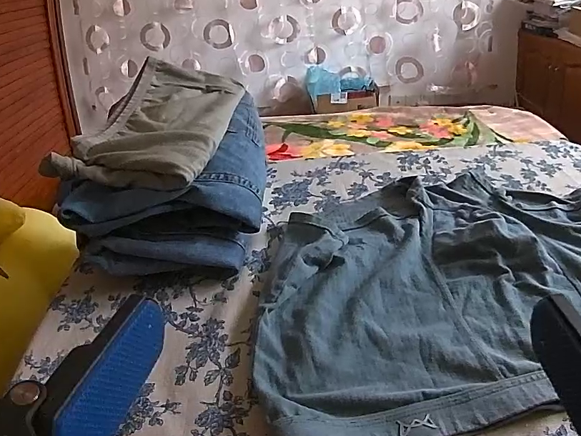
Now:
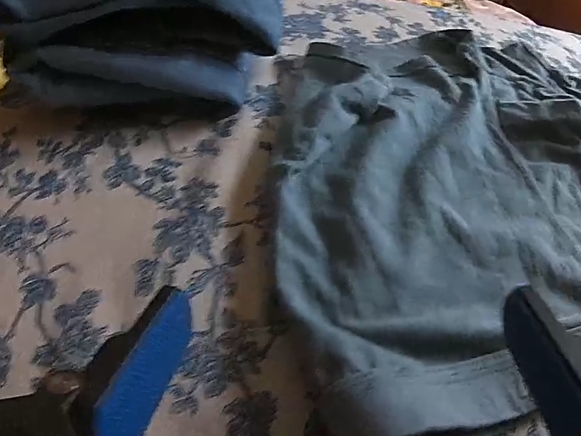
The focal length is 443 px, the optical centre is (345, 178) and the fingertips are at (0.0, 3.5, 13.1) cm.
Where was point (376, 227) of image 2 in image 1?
[318, 340]
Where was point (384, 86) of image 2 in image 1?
[339, 241]
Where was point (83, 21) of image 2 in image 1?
[129, 223]
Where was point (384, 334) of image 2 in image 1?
[312, 400]
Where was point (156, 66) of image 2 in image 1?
[180, 248]
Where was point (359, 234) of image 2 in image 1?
[306, 345]
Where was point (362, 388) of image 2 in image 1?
[284, 424]
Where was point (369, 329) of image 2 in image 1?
[303, 398]
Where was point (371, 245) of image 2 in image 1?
[312, 351]
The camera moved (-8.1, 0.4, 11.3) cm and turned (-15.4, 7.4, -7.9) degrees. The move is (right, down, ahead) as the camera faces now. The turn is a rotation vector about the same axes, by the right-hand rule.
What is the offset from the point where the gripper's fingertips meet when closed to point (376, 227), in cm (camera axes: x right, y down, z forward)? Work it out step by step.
Same point in image 1: (318, 340)
Lens distortion: small
Corrected for the turn = (318, 340) rotated by (15.4, -7.4, 7.9) degrees = (250, 207)
Parallax in x = 250 - 376 = -126 px
Pixels from centre = 250 - 345 = -95 px
Depth = (focal length * move right - pixels from centre * move ahead) / parallax = (443 * (-8.1) - (-95) * 11.3) / (-126) = (-3588.3 - (-1073.5)) / (-126) = -2514.8 / (-126) = 20.0 cm
Right of the camera = (x - centre x) * depth / focal length = (376 - 345) * 20.0 / 443 = 1.4 cm
Down from the camera = (y - centre y) * depth / focal length = (227 - 178) * 20.0 / 443 = 2.2 cm
Offset = (right, down, depth) - fingertips = (1.4, 2.2, 20.0) - (0.0, 3.5, 13.1) = (1.4, -1.3, 6.9) cm
Between the fingers? no
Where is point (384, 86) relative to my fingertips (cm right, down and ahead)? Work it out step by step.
Same point in image 1: (339, 241)
Lens distortion: small
Corrected for the turn = (339, 241) rotated by (15.4, -7.4, 7.9) degrees = (281, 116)
Parallax in x = 281 - 384 = -103 px
Pixels from centre = 281 - 345 = -64 px
Depth = (focal length * move right - pixels from centre * move ahead) / parallax = (443 * (-8.1) - (-64) * 11.3) / (-103) = (-3588.3 - (-723.2)) / (-103) = -2865.1 / (-103) = 27.8 cm
Right of the camera = (x - centre x) * depth / focal length = (384 - 345) * 27.8 / 443 = 2.4 cm
Down from the camera = (y - centre y) * depth / focal length = (86 - 178) * 27.8 / 443 = -5.8 cm
Offset = (right, down, depth) - fingertips = (2.4, -5.8, 27.8) - (0.0, 3.5, 13.1) = (2.4, -9.3, 14.7) cm
Between the fingers? no
